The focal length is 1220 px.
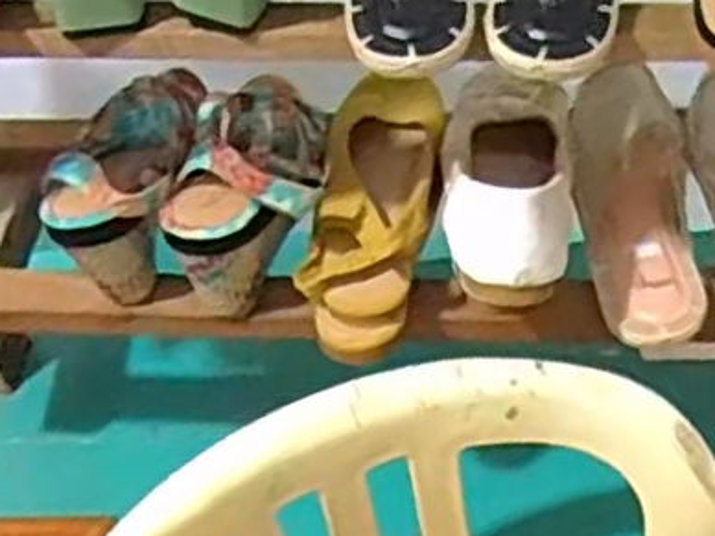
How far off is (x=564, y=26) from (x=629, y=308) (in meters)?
0.23

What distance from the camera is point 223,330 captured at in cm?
84.0

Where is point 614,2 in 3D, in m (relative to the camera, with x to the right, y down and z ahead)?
(0.134, -0.138, 0.622)

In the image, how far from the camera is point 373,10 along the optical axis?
2.022 feet

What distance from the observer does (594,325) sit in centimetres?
79.8

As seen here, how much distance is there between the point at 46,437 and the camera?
103.0 cm

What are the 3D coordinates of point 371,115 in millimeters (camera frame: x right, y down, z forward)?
(10, -110, 877)

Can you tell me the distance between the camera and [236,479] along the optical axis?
0.71 meters

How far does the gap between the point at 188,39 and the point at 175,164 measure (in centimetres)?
13.8

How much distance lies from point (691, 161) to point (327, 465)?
337 millimetres

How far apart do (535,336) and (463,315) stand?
0.162 ft

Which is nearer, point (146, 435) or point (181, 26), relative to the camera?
point (181, 26)

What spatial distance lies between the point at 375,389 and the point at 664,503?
201mm

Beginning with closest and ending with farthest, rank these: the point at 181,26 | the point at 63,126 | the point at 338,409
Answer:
the point at 181,26
the point at 338,409
the point at 63,126

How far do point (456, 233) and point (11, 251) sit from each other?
385mm

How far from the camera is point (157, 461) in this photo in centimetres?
103.8

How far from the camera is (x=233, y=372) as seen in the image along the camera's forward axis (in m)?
1.04

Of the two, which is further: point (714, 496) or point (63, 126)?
point (63, 126)

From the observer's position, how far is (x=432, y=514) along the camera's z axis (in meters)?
0.78

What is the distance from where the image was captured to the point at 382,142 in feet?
2.84

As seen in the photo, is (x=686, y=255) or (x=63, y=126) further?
(x=63, y=126)

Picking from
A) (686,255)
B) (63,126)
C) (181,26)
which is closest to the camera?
(181,26)

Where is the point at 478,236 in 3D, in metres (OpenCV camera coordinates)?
(0.069, -0.018, 0.693)
